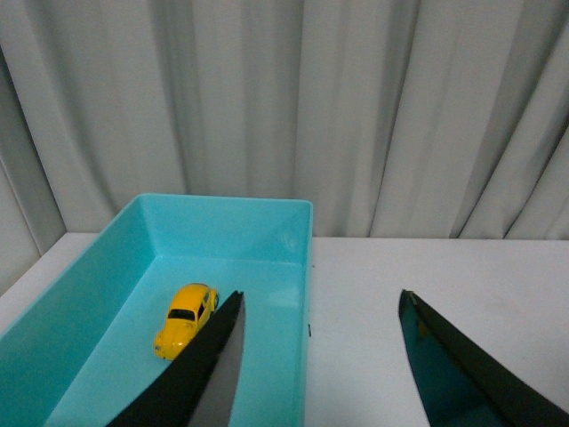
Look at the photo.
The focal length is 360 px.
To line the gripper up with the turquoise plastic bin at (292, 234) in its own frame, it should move 0.4 cm right and 19.4 cm down.
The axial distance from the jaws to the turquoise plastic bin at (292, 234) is 33.6 cm.
